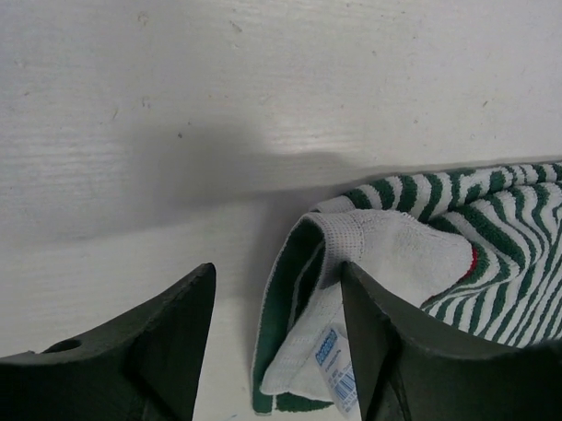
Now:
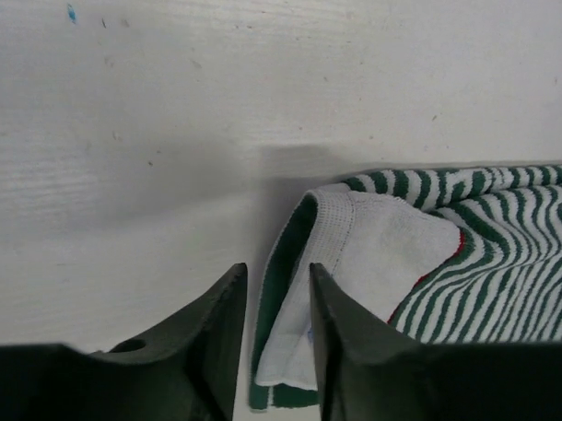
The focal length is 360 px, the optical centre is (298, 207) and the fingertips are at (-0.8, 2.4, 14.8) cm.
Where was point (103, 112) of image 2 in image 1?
[132, 76]
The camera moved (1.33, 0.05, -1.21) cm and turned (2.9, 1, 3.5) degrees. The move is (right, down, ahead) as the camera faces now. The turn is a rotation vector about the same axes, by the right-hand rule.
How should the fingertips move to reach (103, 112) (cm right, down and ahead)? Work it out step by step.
Same point in image 1: (132, 76)
Lens distortion: small
With the camera's turn undone = (132, 76) rotated by (-2.9, -1, -3.5) degrees = (120, 106)
Disparity in x = 120 − 103 = 17 px
Pixels from centre = 120 − 298 = -178 px
Depth = (focal length × move right − pixels from centre × move ahead) / disparity = (360 × 1.33 − (-178) × (-1.21)) / 17 = (478.8 − 215.38) / 17 = 263.42 / 17 = 15.5 cm
Right of the camera = (x − centre x) × depth / focal length = (103 − 298) × 15.5 / 360 = -8.4 cm
Down from the camera = (y − centre y) × depth / focal length = (112 − 207) × 15.5 / 360 = -4.1 cm
Offset = (right, down, depth) − fingertips = (-8.4, -4.1, 15.5) − (-0.8, 2.4, 14.8) = (-7.6, -6.5, 0.7) cm
Would the fingertips close on that exact spot? no
